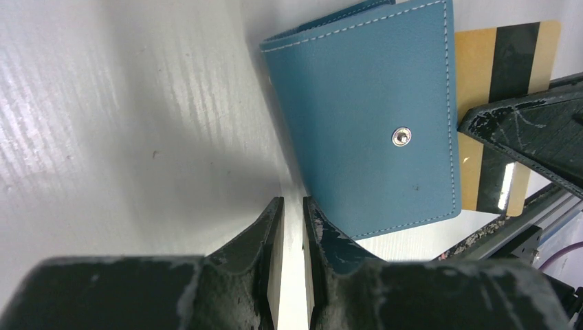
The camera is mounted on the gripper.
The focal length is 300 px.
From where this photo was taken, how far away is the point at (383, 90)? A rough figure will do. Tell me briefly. 0.12 meters, roughly.
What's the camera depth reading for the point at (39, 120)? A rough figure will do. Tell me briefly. Estimated at 0.09 meters.
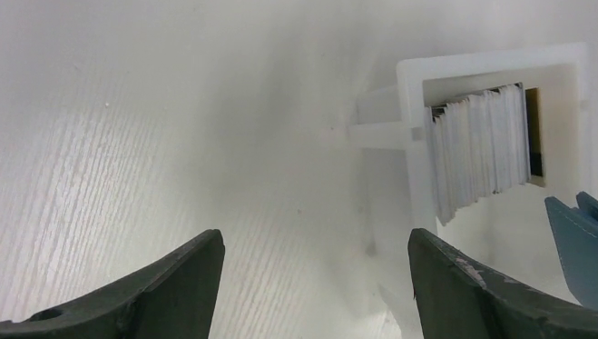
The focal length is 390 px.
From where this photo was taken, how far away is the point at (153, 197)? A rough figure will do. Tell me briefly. 0.23 meters, roughly.
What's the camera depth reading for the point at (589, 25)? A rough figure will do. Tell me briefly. Estimated at 0.31 meters.
